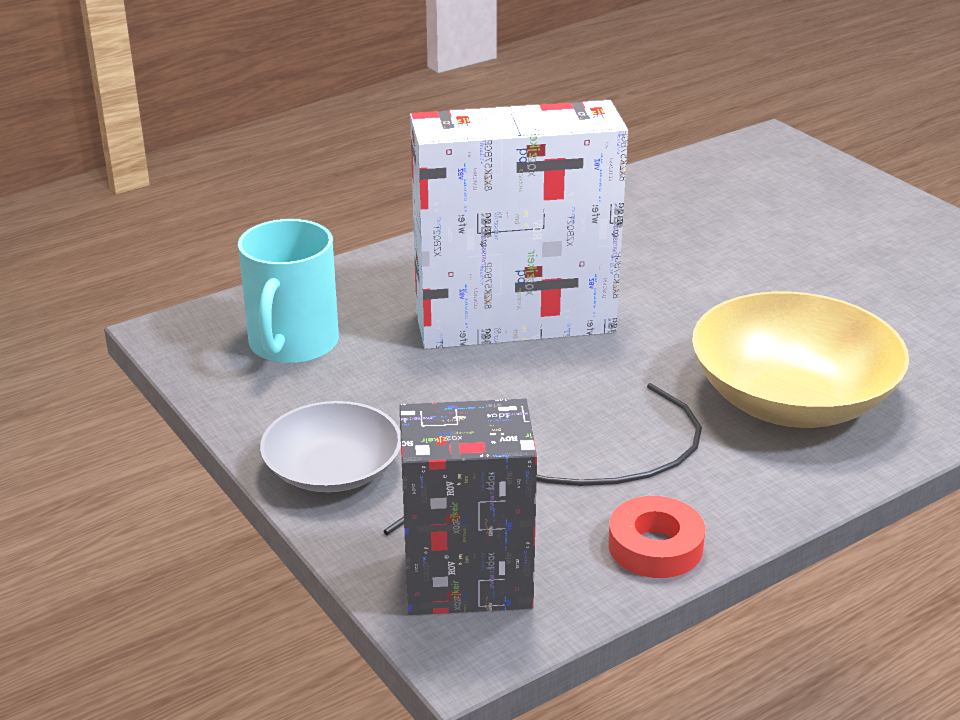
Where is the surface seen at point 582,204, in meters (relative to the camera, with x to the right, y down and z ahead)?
(0.084, -0.128, 1.189)

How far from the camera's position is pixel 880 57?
14.140ft

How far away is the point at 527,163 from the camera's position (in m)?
1.160

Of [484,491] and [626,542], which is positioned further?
[626,542]

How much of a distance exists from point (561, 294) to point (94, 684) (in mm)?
1285

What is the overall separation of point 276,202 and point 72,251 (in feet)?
1.654

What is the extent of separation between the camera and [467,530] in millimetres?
930

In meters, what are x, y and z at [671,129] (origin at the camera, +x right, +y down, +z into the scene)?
(0.515, -0.620, 3.881)

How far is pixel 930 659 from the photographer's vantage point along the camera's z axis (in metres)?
2.232

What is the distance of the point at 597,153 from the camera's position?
1.165 m

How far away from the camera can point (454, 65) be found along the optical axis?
422.9cm

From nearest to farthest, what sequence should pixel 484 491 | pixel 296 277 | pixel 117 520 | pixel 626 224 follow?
pixel 484 491 → pixel 296 277 → pixel 626 224 → pixel 117 520

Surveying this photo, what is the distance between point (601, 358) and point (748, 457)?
0.570ft

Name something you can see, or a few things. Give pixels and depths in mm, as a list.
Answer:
- bowl (331, 445): 1121 mm

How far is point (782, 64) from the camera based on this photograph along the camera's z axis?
4266 mm

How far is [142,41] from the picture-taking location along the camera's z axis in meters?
3.617

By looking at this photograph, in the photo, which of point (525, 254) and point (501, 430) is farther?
point (525, 254)

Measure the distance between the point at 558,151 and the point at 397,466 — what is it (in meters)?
0.284
